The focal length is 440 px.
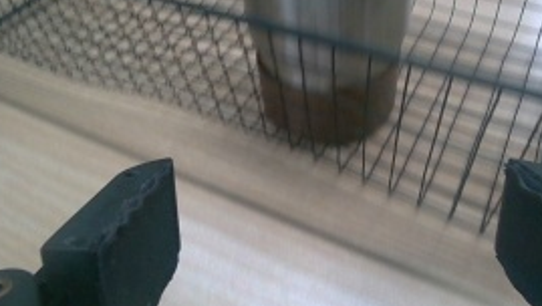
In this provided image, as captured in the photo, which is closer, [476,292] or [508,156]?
[476,292]

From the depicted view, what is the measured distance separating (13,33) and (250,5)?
23.1cm

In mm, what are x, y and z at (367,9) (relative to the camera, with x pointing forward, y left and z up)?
(164, -37, 55)

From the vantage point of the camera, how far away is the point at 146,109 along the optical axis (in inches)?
9.85

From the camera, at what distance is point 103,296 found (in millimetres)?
66

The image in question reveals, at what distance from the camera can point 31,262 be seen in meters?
0.19

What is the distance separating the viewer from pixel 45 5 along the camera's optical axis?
0.35 meters

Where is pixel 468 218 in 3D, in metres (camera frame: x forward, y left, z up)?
(0.176, -0.082, -0.027)

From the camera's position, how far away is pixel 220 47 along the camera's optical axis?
280 mm

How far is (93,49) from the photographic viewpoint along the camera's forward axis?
29.9 centimetres

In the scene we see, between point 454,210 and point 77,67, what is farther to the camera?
point 77,67

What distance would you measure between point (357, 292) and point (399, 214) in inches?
1.56

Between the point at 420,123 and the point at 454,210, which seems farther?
the point at 420,123

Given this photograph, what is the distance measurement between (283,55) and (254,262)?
8.5 centimetres

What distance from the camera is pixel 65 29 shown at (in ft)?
1.05

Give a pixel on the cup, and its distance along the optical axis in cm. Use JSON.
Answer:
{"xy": [327, 17], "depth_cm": 16.6}

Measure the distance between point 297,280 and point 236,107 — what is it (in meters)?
0.11

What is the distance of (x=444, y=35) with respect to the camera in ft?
0.85
